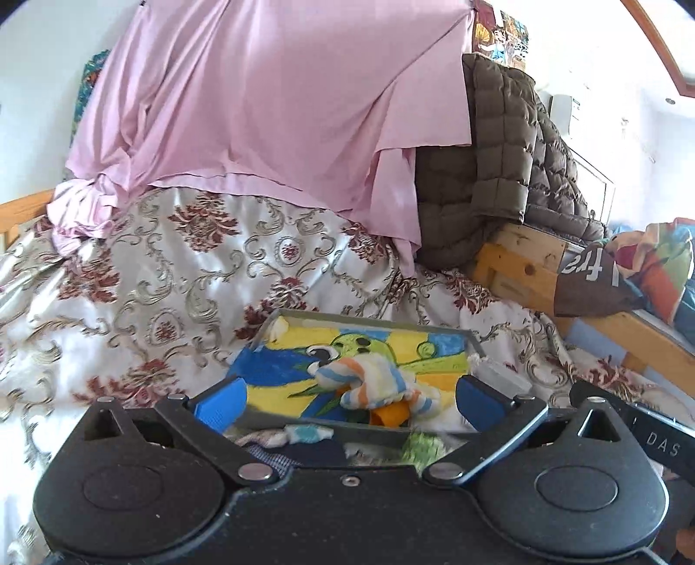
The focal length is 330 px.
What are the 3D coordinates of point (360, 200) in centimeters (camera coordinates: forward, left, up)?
(93.0, -2.7, 29.5)

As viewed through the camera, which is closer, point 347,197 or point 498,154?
point 498,154

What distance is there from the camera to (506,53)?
40.63 inches

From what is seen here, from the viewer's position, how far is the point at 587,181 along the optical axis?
1.48m

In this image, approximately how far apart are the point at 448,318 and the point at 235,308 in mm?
406

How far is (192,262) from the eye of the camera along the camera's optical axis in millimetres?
538

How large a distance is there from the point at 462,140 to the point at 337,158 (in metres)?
0.42

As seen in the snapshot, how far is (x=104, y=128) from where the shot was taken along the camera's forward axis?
69.4 cm

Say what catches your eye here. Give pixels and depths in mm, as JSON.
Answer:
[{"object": "floral bedspread", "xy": [152, 283], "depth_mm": 479}, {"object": "pink sheet", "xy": [261, 109], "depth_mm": 847}, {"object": "shallow grey tray", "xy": [369, 322], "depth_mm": 563}, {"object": "pastel striped sock", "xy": [374, 383], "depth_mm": 351}, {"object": "brown quilted jacket", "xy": [500, 165], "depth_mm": 652}]

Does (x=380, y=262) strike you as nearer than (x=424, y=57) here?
Yes

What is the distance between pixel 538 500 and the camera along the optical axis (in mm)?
46

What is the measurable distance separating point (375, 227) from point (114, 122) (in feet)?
2.97

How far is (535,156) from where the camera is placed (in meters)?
0.74

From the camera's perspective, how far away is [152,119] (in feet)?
2.41

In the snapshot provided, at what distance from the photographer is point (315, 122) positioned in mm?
920

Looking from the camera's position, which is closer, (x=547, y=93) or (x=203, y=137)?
(x=203, y=137)

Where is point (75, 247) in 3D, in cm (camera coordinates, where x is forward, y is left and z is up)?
(45.0, 53.1, 10.2)

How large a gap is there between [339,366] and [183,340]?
0.25 meters
